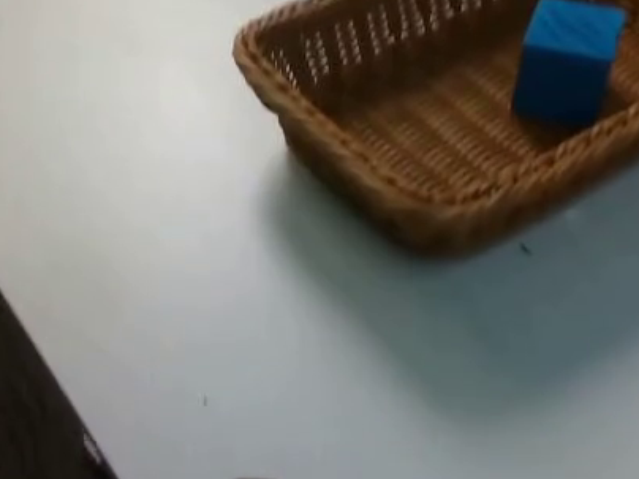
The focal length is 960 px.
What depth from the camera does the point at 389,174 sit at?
46.7 cm

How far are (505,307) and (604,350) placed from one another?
53mm

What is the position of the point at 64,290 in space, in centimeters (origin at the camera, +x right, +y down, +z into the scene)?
(-13.4, 2.7, 50.7)

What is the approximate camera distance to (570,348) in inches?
18.95

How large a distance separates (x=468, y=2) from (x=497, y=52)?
39 mm

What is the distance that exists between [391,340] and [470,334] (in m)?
0.04

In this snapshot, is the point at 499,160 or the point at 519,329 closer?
the point at 519,329

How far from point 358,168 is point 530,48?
0.15 meters

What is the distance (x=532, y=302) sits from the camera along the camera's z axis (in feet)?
1.64

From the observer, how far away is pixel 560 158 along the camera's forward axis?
19.08 inches

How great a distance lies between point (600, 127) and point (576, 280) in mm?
80

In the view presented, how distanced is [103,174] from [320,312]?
163 mm

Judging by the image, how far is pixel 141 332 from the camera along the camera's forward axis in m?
0.49

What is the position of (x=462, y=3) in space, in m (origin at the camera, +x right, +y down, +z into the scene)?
(0.093, -0.152, 0.637)

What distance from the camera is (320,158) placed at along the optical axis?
0.53 m

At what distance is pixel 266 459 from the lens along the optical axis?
438mm

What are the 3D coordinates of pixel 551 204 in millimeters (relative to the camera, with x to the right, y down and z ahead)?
(129, -19, 543)

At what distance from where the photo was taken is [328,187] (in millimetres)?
558

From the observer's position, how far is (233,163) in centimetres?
57.3

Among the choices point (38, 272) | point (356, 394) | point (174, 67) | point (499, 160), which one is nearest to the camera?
point (356, 394)

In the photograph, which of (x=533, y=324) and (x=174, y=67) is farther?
(x=174, y=67)

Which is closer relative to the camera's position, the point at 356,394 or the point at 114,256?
the point at 356,394

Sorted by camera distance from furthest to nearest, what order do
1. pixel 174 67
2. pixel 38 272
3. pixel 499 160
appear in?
pixel 174 67 → pixel 499 160 → pixel 38 272
